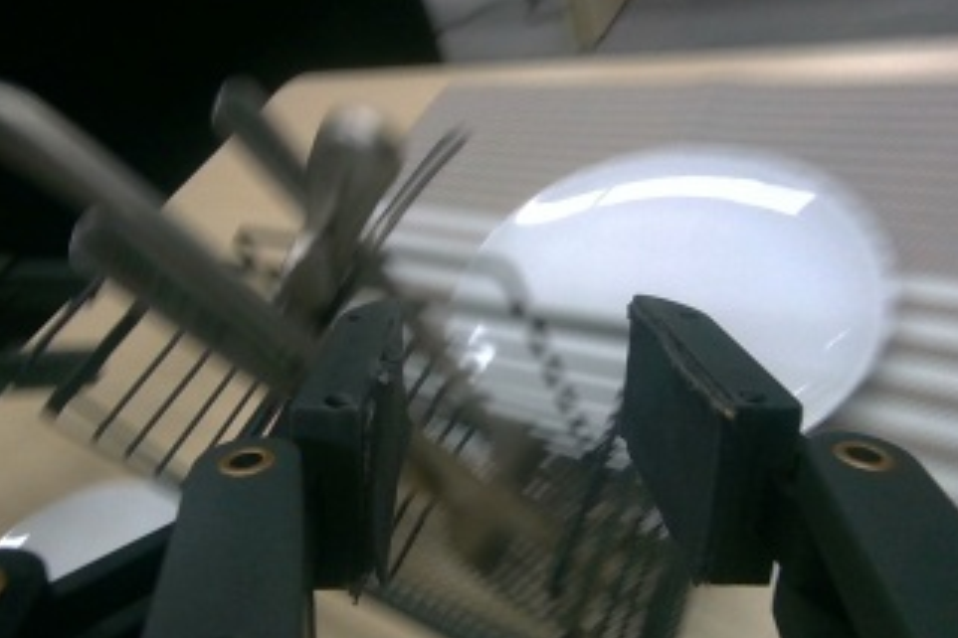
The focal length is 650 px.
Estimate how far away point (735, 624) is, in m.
0.224
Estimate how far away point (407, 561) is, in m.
0.278
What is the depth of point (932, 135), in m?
0.335
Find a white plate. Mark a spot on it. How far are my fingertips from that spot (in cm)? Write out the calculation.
Where the fingertips would meet: at (510, 340), depth ≈ 11.2 cm
White plate: at (720, 231), depth ≈ 33.5 cm
Ahead = object depth - fingertip depth = 33.5 - 11.2 = 22.3 cm
Right of the fingertips ≈ 12.6 cm
Down from the fingertips ≈ -4.4 cm
Straight-line distance = √(ahead² + right² + down²) = √(22.3² + 12.6² + (-4.4)²) = 26.0 cm
